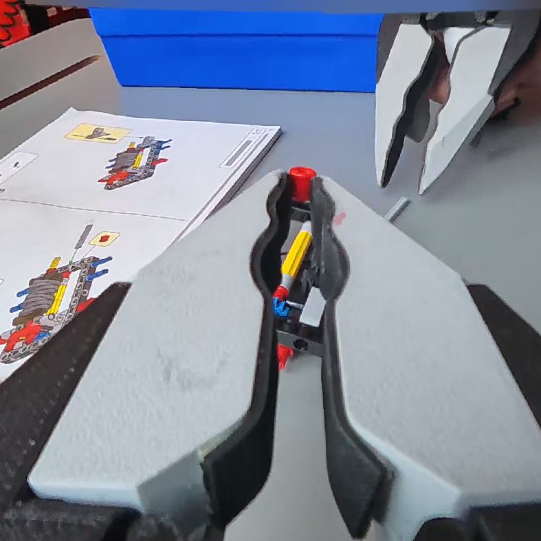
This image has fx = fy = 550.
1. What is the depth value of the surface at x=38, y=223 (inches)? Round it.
14
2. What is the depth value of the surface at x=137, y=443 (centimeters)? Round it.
7
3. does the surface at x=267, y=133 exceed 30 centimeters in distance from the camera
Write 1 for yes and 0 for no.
1
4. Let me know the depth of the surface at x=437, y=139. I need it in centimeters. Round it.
30
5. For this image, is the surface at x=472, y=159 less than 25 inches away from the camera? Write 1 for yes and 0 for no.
1
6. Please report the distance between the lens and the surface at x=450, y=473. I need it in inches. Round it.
3
